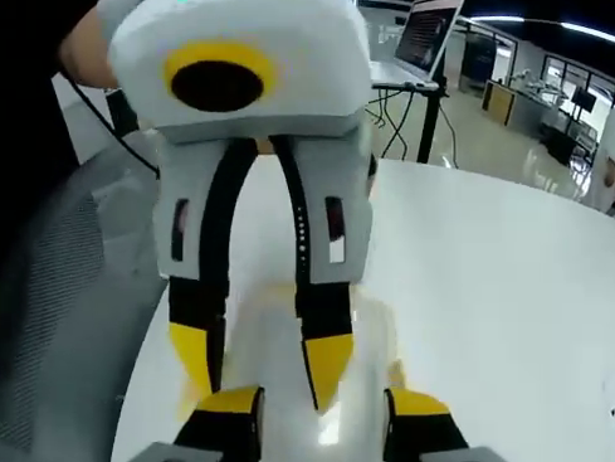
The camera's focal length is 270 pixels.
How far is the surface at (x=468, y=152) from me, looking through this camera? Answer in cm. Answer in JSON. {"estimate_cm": 234.1}
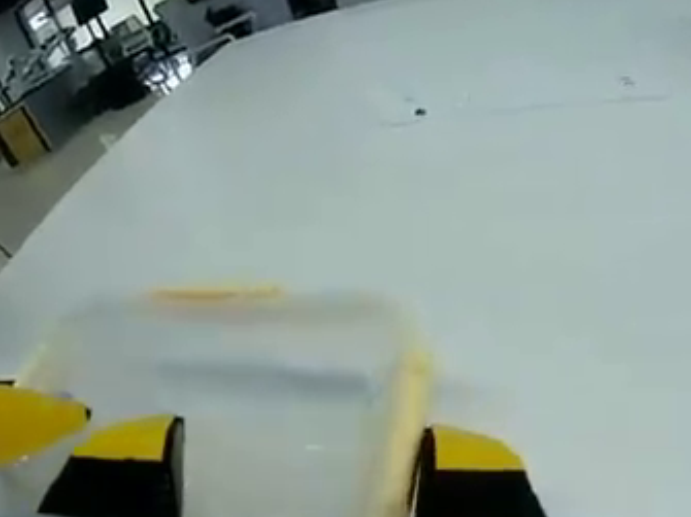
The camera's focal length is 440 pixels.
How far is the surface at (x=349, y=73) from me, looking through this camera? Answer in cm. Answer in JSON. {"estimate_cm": 52.5}
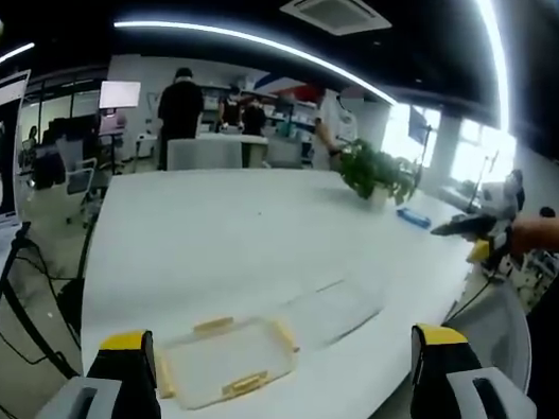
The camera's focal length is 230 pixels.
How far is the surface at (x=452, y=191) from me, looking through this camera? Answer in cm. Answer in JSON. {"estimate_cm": 313.2}
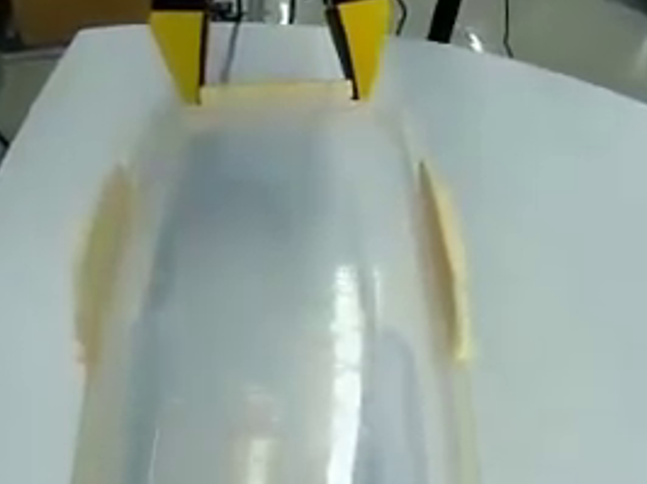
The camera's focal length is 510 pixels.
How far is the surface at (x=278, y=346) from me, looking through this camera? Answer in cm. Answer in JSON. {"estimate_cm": 20.2}
